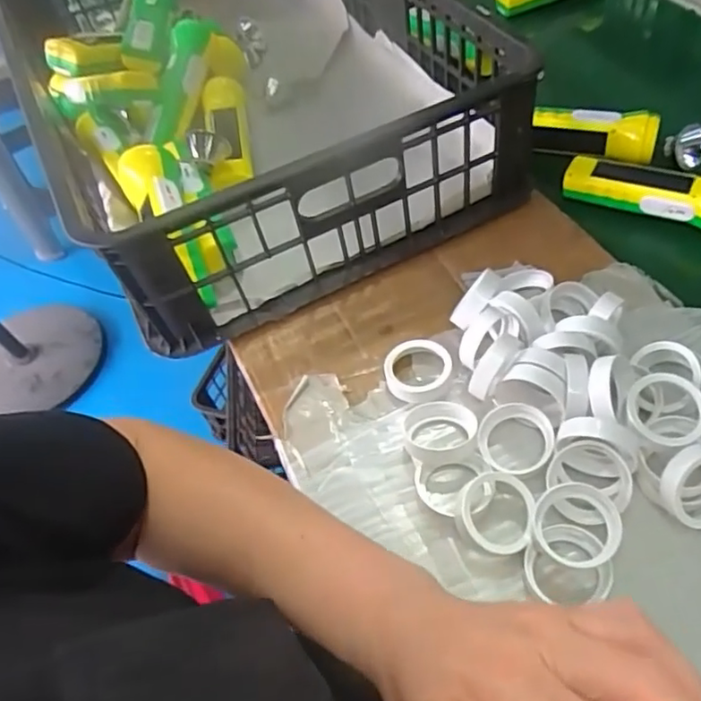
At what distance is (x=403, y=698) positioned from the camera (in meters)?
0.23

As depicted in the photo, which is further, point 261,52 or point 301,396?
point 261,52

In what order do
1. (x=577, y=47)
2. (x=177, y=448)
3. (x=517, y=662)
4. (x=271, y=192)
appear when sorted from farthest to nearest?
(x=577, y=47) > (x=271, y=192) > (x=177, y=448) > (x=517, y=662)

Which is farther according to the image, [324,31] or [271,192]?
[324,31]

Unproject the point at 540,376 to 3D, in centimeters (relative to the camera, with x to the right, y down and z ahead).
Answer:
(13.2, 1.8, 39.1)

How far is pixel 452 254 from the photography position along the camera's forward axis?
54.1cm

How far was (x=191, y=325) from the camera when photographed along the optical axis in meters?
0.50

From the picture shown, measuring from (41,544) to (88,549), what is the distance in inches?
0.95

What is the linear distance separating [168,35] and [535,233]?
47.5cm

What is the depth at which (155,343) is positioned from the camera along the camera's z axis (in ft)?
1.73

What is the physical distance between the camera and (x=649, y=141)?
57.2 cm

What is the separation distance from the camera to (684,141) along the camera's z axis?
22.85 inches

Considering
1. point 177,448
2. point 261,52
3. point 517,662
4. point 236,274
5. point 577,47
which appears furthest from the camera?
point 577,47

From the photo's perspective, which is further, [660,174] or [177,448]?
[660,174]

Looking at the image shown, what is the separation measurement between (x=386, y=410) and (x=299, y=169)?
0.620ft

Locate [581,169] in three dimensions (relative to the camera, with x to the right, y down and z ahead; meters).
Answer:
(0.229, -0.177, 0.562)

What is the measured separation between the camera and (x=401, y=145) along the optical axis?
0.46 meters

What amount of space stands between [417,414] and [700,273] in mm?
360

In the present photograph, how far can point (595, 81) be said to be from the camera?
0.94 metres

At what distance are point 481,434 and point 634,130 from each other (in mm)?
376

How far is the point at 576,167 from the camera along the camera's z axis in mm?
565

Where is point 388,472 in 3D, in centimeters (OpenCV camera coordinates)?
(2.9, 8.7, 41.5)

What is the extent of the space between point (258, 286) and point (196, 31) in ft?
1.20
